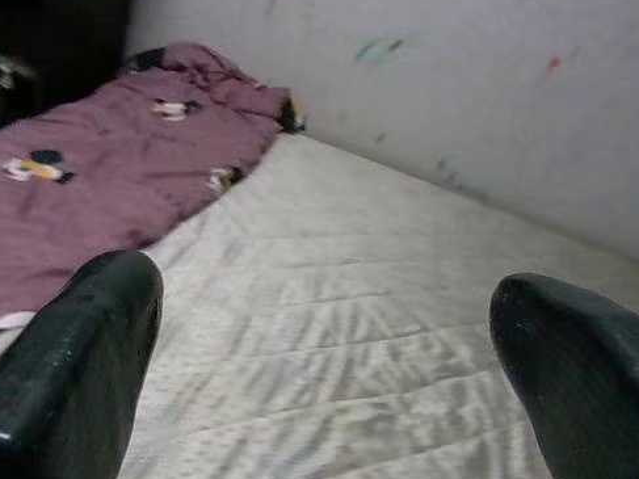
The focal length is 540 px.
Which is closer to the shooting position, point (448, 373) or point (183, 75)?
point (448, 373)

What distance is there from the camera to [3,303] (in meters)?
0.58

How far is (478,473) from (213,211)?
60.8 cm

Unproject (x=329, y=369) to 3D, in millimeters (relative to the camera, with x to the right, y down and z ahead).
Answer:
(13, 173, 708)

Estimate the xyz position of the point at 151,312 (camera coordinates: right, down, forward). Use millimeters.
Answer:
(-30, 13, 95)

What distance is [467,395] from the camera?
75.3cm

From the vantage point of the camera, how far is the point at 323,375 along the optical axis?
2.274ft

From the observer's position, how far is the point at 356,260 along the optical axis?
993mm

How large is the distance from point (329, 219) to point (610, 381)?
3.406 feet

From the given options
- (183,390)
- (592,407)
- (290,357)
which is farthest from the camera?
(290,357)

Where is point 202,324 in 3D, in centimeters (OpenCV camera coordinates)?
(-15.5, 11.3, 70.1)

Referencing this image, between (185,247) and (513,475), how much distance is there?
563 millimetres

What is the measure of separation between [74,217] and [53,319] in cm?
78.6

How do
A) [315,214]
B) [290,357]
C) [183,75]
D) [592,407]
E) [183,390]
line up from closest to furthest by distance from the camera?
[592,407] < [183,390] < [290,357] < [315,214] < [183,75]

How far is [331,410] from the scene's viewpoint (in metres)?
0.64

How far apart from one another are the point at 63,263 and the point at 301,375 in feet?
1.11

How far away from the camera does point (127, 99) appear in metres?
1.23

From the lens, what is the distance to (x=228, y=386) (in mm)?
624

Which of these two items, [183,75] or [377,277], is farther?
[183,75]

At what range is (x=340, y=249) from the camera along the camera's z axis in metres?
1.00

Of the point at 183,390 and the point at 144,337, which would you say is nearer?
the point at 144,337

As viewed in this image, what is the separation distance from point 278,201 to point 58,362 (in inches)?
41.14

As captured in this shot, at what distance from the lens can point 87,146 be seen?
1.01 meters
